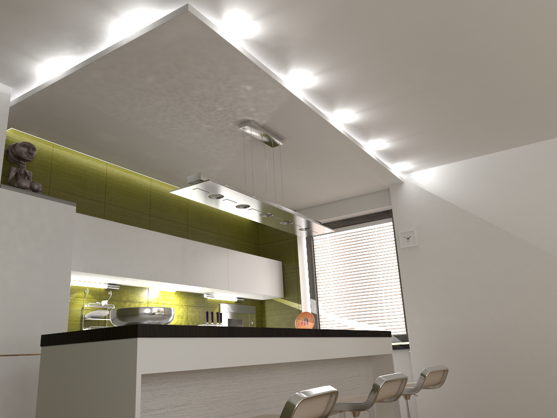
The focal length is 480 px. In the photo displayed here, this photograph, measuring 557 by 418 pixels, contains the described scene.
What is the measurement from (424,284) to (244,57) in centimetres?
303

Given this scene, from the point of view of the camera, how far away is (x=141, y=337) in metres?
1.96

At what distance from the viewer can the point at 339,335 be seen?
346 centimetres

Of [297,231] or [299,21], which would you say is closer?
[299,21]

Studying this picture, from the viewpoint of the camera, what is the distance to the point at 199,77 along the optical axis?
3011 mm

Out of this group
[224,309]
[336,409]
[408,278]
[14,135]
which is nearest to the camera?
[336,409]

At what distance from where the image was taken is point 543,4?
2.66 metres

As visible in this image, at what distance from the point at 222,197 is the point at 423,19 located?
5.27 ft

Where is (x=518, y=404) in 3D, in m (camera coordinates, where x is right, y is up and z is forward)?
(2.06, -1.68, 4.14)

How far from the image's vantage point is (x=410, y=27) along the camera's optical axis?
2.79m

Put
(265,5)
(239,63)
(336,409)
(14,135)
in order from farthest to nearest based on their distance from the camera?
(14,135), (239,63), (265,5), (336,409)

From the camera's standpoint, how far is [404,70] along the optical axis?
127 inches

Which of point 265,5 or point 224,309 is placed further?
point 224,309

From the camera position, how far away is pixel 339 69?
10.4 ft

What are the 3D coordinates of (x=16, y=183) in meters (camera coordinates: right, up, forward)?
(-1.80, 0.17, 3.30)

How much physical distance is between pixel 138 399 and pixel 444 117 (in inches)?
124

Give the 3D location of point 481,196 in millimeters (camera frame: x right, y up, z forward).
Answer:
(1966, 119, 4680)

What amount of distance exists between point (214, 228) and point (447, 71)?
308 centimetres

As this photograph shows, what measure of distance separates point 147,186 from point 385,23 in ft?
9.25

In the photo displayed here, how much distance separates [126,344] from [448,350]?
3.48 meters

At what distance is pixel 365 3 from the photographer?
2.58m

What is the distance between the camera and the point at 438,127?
13.4ft

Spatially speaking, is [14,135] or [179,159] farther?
[179,159]
